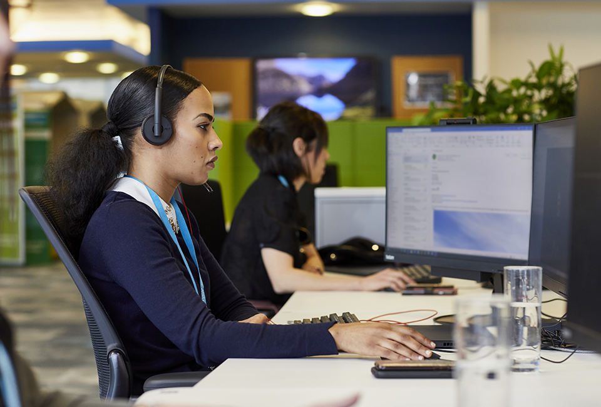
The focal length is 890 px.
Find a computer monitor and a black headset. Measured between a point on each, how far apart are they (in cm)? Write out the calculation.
Computer monitor: at (553, 202), depth ≈ 172.4 cm
Black headset: at (156, 121), depth ≈ 173.4 cm
Offset across the image ≈ 78.6 cm
Depth offset = 173.4 − 172.4 = 1.0 cm
Distance = √(offset across the image² + depth offset²) = √(78.6² + 1.0²) = 78.6 cm
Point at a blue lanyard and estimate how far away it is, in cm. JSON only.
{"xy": [174, 238], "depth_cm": 175.3}
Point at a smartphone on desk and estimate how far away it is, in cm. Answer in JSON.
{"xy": [413, 369], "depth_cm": 149.2}
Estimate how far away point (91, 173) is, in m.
1.730
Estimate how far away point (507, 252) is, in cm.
189.1
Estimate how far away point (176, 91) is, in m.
1.790
